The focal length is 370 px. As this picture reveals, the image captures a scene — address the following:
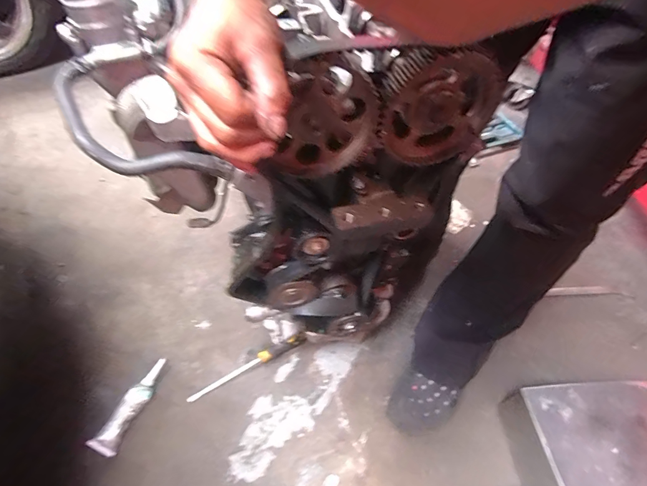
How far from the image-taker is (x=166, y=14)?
1.394 ft

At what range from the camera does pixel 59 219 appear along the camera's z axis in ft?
3.183

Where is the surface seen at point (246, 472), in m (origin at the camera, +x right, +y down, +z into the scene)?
(-0.135, 0.403, 0.646)

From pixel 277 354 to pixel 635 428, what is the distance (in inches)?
24.80

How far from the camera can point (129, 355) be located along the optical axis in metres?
0.767

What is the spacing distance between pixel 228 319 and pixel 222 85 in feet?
2.128

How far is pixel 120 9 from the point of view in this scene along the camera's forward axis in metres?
0.415

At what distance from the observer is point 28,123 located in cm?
120.0

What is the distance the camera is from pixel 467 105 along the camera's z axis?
1.177 feet

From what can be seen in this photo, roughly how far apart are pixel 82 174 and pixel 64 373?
1.999 feet

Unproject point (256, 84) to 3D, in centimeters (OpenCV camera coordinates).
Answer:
(-4.5, -10.5, 24.4)

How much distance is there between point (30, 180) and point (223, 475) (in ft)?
3.208

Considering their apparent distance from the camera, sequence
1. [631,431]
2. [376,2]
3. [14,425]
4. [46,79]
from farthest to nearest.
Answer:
1. [46,79]
2. [14,425]
3. [631,431]
4. [376,2]

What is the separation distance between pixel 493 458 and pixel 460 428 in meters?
0.069

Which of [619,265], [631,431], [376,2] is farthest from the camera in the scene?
[619,265]

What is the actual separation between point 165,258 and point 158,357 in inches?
9.49

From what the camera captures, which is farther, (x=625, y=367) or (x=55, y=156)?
(x=55, y=156)

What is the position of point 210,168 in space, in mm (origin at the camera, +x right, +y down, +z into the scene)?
(-114, -74, 370)

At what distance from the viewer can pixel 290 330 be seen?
60.5cm

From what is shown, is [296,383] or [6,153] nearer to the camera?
[296,383]

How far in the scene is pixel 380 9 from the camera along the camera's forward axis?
6.67 inches

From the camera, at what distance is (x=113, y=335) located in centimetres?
78.7

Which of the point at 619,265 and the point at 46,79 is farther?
the point at 46,79
